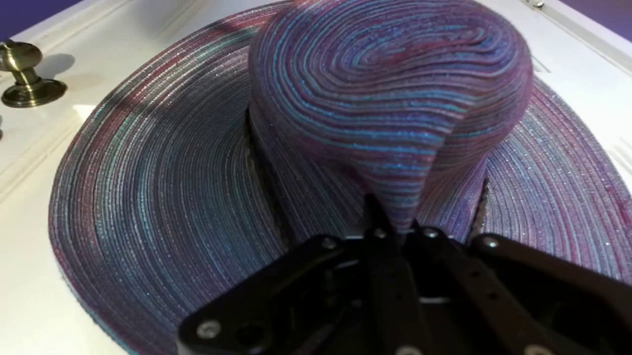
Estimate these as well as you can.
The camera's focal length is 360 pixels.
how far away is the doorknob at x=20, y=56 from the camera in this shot 0.423 m.
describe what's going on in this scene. a wide-brimmed hat with swirling purple, blue and pink stripes is resting against a white panelled surface. the black gripper is at the bottom of the view, right by the pinched front of the crown. a brass-coloured knob sticks out of the white surface at the upper left.
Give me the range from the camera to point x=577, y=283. 0.099 m.
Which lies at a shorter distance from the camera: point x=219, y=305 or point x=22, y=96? Point x=219, y=305.
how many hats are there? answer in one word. one
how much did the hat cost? can't tell from the photo
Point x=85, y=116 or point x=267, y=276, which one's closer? Point x=267, y=276.
